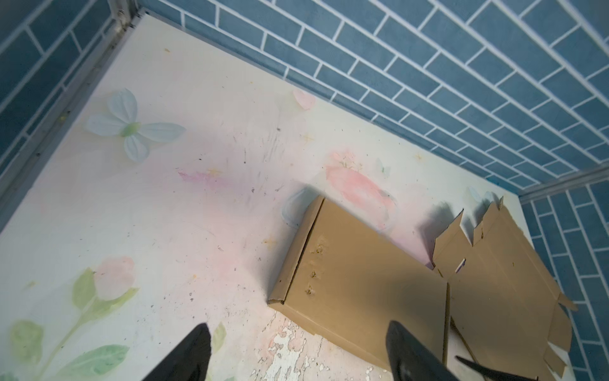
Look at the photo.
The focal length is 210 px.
Let me know the depth of the thin lip at <295, 260>. [centimeters] Number only. 29.0
Could you estimate how far the point at <64, 208> is from the camera? [centimeters] Number only. 25.7
Find the distance between the point at <542, 151> and the camera. [centimeters] Number only. 58.5
The point at <510, 157> or the point at <449, 113>, which one's closer? point at <449, 113>
i need the depth for the point at <258, 186>
[centimeters] Number only. 36.1
